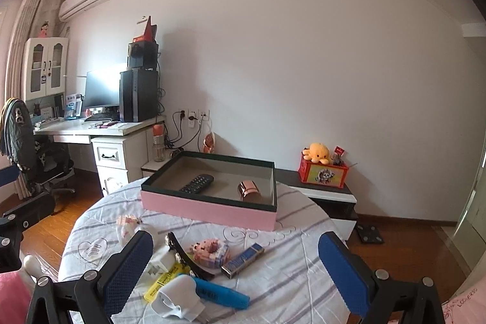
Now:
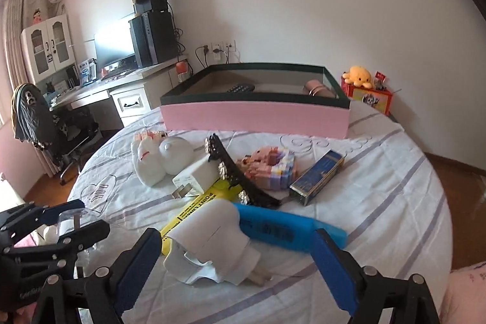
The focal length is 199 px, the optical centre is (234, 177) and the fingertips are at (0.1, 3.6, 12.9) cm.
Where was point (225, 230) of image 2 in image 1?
[189, 292]
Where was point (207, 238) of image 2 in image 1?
[179, 294]
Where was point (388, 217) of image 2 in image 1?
[287, 289]
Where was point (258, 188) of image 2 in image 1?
[200, 268]
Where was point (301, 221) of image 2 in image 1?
[222, 289]
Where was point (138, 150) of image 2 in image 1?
[121, 231]
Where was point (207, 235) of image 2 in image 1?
[180, 293]
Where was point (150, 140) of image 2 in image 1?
[129, 226]
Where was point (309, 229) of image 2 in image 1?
[226, 294]
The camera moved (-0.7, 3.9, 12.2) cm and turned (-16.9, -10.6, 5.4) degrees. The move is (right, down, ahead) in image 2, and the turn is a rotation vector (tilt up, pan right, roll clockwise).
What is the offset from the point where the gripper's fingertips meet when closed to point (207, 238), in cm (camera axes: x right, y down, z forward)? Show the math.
In image 1: (179, 294)
Lens distortion: too large to triangulate
Depth by eye ~ 11.1 cm
Right of the camera ~ -1.6 cm
Down from the camera ~ 3.6 cm
Offset = (right, down, depth) - fingertips = (-1.6, 3.6, 11.1) - (0.1, 3.6, 12.9) = (-1.7, 0.0, -1.8) cm
Would the fingertips close on that exact spot? yes
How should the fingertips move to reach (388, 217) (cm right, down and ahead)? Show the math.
In image 1: (287, 289)
Lens distortion: too large to triangulate
Depth by eye ~ 13.9 cm
Right of the camera ~ 14.3 cm
Down from the camera ~ 3.7 cm
Offset = (right, down, depth) - fingertips = (14.3, 3.7, 13.9) - (0.1, 3.6, 12.9) = (14.2, 0.1, 1.0) cm
Would the fingertips close on that exact spot? no
